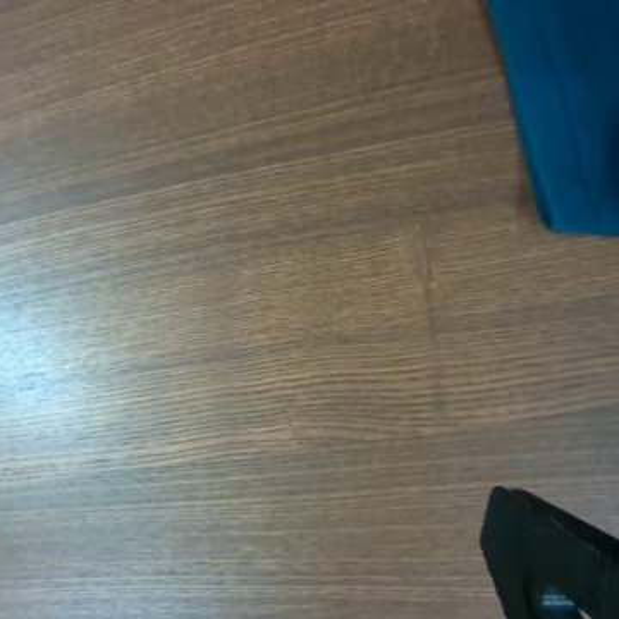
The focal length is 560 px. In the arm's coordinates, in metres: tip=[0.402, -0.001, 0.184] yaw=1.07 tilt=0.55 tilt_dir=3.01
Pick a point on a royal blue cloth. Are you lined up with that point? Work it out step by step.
Royal blue cloth: pixel (602, 57)
Where the gripper would land: (311, 406)
Gap right in the picture ≈ 0.135 m
Gap up in the picture ≈ 0.165 m
Picture right, in the arm's axes = (cos(yaw), sin(yaw)) = (cos(1.07), sin(1.07)) = (0.480, 0.877)
Picture up, in the arm's axes = (-sin(yaw), cos(yaw)) = (-0.877, 0.480)
Move = gap right × picture right + gap up × picture up = 0.135 × (0.480, 0.877) + 0.165 × (-0.877, 0.480) = (-0.080, 0.198) m
Target = tip + move = (0.402, -0.001) + (-0.080, 0.198) = (0.322, 0.197) m
Length of the move = √((-0.080)² + 0.198²) = 0.214 m
Lined up (within 0.02 m)? 0.214 ≥ 0.02, so no
